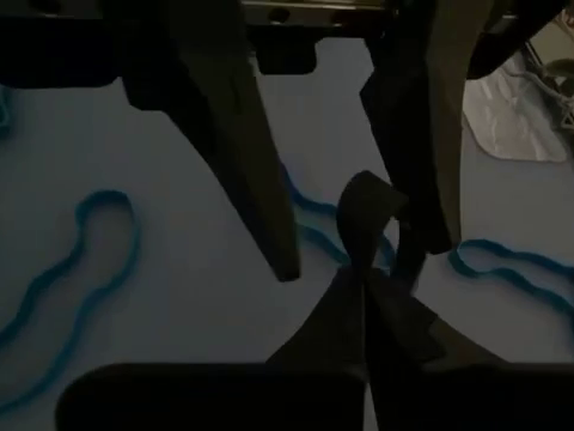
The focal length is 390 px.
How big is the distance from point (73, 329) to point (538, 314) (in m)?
0.379

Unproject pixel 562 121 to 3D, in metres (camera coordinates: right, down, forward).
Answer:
(0.387, -0.132, 0.507)

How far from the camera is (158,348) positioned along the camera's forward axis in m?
0.265

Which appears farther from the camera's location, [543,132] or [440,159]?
[543,132]

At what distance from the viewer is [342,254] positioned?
1.065ft

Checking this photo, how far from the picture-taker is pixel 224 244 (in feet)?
1.029

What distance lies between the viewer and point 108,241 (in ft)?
0.970

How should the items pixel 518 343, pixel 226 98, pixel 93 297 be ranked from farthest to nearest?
pixel 518 343, pixel 93 297, pixel 226 98

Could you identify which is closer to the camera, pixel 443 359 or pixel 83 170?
pixel 443 359

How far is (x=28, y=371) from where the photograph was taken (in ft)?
0.801

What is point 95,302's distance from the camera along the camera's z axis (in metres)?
0.271

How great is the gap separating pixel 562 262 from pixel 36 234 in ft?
1.558

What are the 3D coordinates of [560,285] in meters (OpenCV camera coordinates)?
(0.274, 0.070, 0.362)

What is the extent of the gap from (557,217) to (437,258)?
18.8cm

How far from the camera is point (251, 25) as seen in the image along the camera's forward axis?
0.132 m

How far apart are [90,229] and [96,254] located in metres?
0.021

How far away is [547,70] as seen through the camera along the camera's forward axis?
549mm
